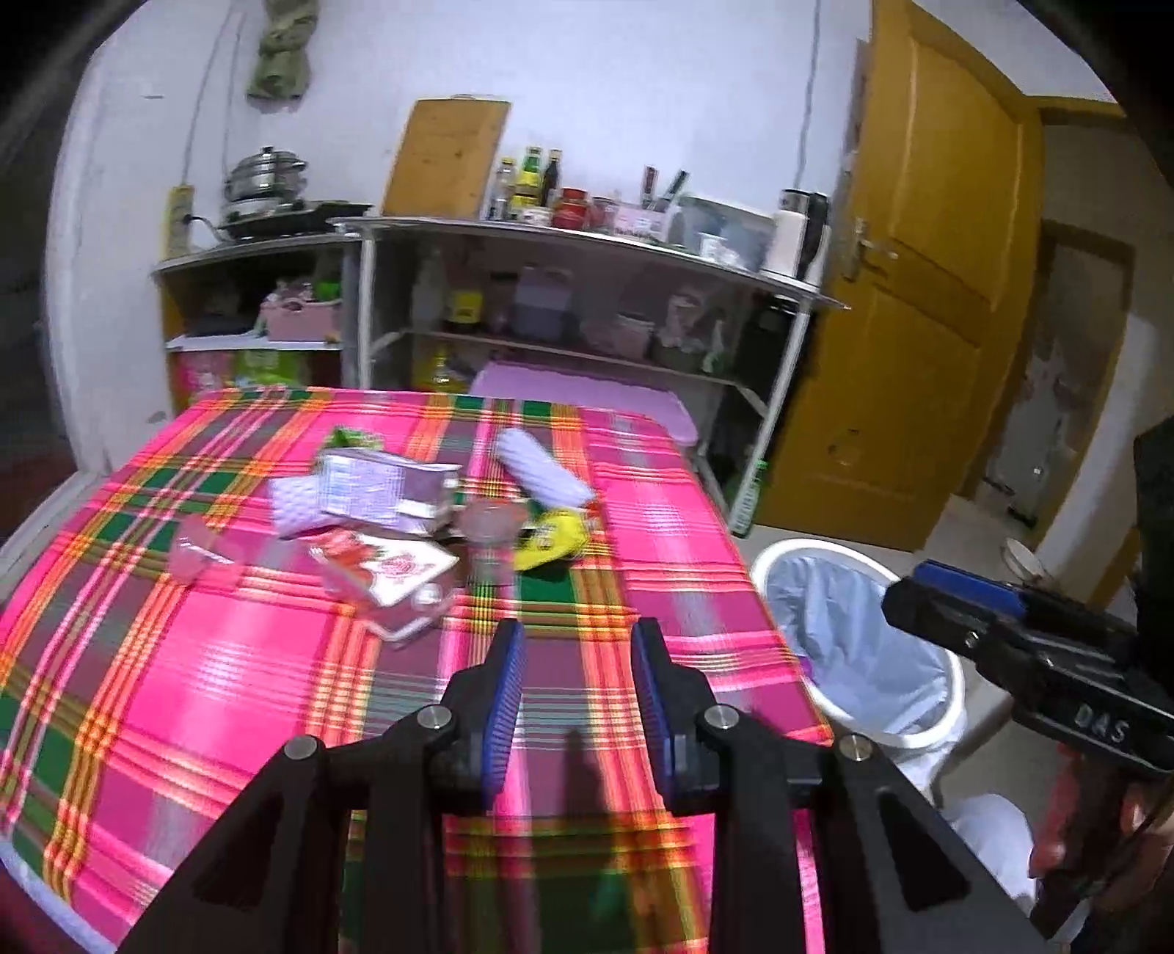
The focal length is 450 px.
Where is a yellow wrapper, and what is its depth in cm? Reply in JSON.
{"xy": [551, 540], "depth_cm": 27.6}
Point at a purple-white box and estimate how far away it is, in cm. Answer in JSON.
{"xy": [382, 492], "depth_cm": 22.6}
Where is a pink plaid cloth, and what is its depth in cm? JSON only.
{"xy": [221, 698], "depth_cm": 15.8}
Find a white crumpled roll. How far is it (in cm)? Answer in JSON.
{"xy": [540, 470], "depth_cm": 34.1}
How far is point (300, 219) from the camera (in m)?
0.737
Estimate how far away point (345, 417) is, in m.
0.419
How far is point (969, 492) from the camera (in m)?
2.067
